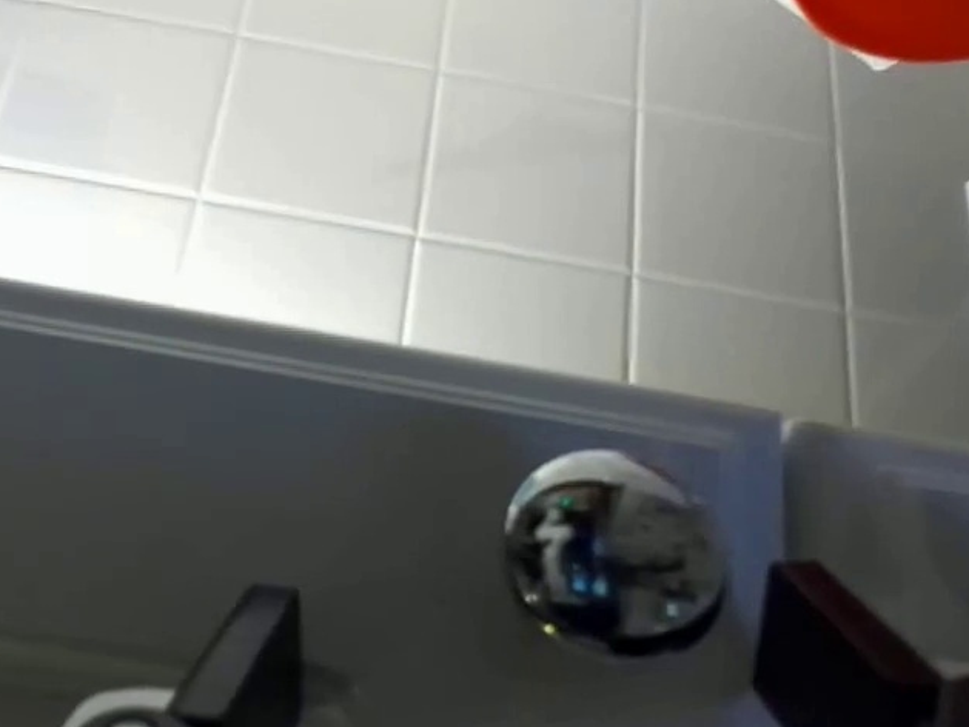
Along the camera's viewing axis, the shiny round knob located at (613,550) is 16.3 cm out.
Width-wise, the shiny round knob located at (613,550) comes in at 3.3 cm.
